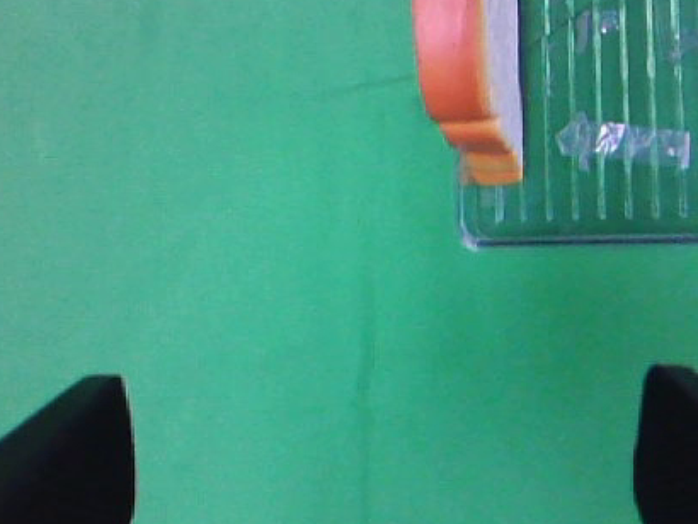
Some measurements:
Estimate, in the real 3D scene, the distance from the surface at (625,478) to the surface at (334,143). Answer: 7.5 inches.
The surface at (668,28): less than 7 inches from camera? Answer: No.
camera to the surface at (576,235) distance pls Answer: 14.2 inches.
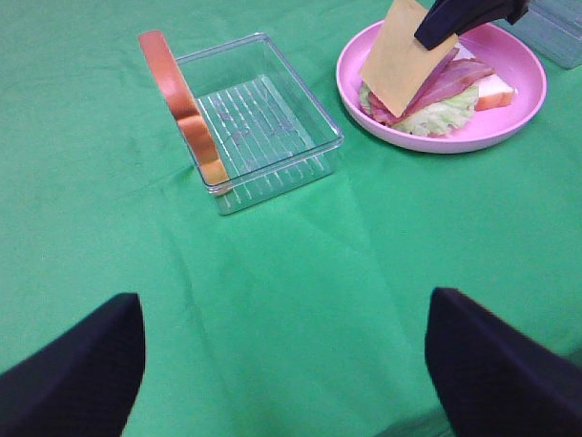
Estimate, in the real 3D scene, the distance from the surface at (475,349) to the surface at (419,226). Answer: 13.1 inches.
The surface at (368,110): less than 10 inches from camera? Answer: No.
camera to the surface at (475,349) distance pls Answer: 3.8 inches.
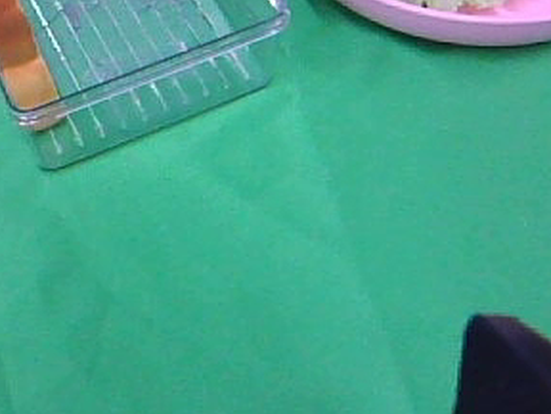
Estimate, in the real 3D scene, the distance from the surface at (546,409) to the surface at (46,382). Answer: 11.8 inches.
The surface at (375,131): less than 10 inches from camera? Answer: No.
camera to the surface at (366,286) distance pls Answer: 15.8 inches.
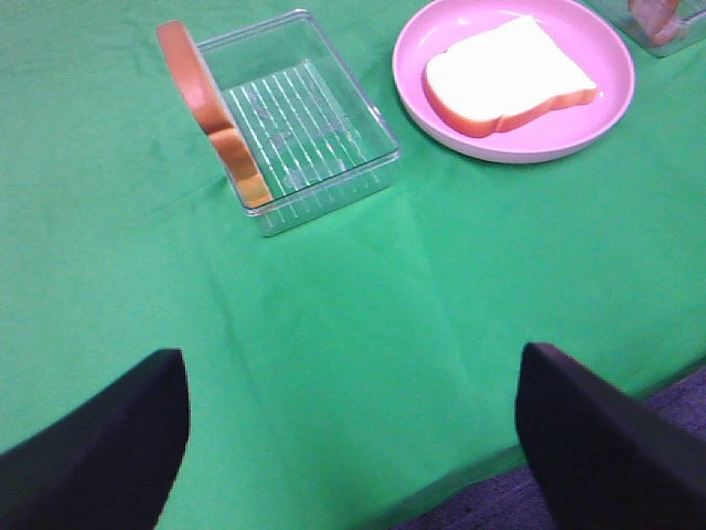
Estimate, in the real 3D scene, the distance from the surface at (320,187) to the surface at (163,187). Answer: 6.0 inches.
The surface at (641,101): less than 8 inches from camera? Answer: No.
camera to the surface at (382,343) distance pls Answer: 15.6 inches.
